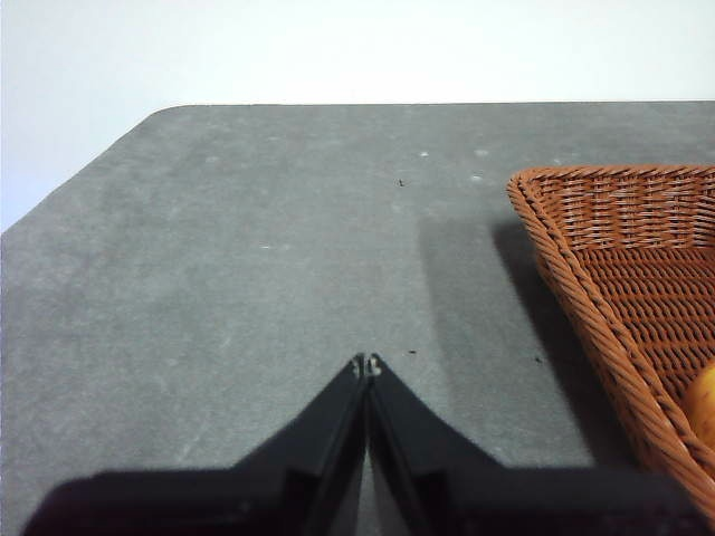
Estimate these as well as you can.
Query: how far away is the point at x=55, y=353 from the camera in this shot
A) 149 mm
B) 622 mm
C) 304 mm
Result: C
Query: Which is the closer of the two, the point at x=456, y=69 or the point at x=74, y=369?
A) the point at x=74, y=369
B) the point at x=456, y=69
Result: A
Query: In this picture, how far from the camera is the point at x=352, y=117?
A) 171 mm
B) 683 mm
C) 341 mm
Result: B
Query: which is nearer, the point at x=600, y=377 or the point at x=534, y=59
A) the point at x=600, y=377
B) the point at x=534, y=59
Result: A
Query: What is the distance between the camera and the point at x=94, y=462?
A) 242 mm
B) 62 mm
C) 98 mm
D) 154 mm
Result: A
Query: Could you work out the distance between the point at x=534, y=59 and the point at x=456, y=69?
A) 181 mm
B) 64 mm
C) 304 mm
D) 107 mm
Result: D
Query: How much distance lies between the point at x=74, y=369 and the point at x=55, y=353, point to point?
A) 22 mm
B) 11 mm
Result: A
